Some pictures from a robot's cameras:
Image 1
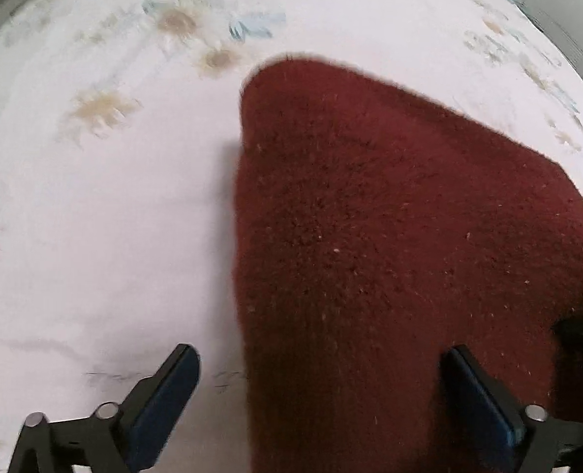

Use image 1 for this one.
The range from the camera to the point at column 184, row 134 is 21.0 cm.
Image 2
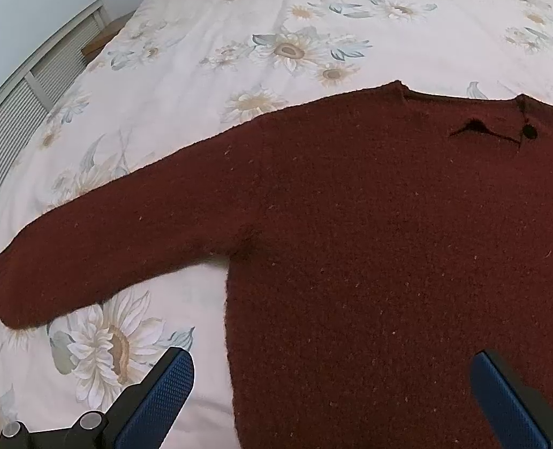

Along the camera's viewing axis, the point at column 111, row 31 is 141.5 cm out.
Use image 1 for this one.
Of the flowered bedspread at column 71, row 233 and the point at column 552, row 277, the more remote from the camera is the flowered bedspread at column 71, row 233.
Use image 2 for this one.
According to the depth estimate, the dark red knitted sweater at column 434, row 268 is 23.4 cm from the camera.
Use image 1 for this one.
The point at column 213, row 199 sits 19.1 cm from the camera.
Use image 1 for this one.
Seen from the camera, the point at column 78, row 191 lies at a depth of 18.5 cm.
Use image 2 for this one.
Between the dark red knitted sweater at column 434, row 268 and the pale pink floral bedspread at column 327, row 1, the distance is 66.7 cm.
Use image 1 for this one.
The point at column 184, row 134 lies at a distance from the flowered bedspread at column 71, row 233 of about 10.9 cm.
